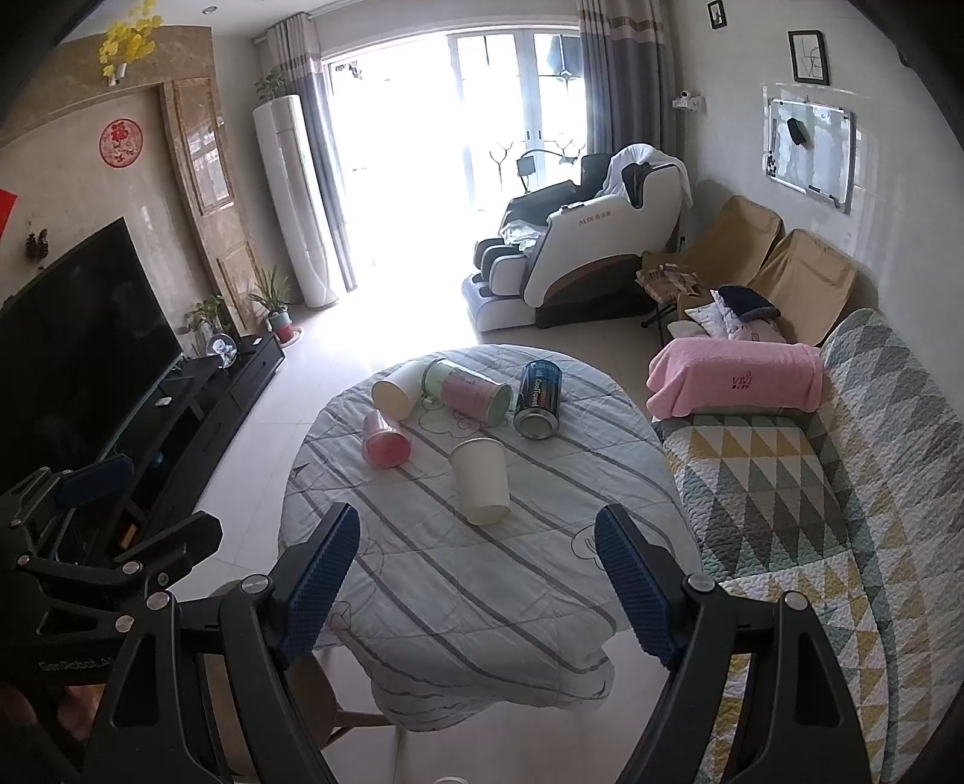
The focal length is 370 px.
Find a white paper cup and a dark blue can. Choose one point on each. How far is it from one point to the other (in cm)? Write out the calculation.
White paper cup: at (476, 461), depth ≈ 43.8 cm
Dark blue can: at (537, 409), depth ≈ 50.0 cm
Difference in the image plane ≈ 10.2 cm
Depth difference = 50.0 - 43.8 = 6.2 cm
Total distance = √(difference in the image plane² + depth difference²) = √(10.2² + 6.2²) = 11.9 cm
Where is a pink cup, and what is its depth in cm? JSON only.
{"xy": [386, 447], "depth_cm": 50.3}
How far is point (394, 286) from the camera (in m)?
2.77
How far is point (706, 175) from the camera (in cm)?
172.9
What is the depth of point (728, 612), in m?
0.06
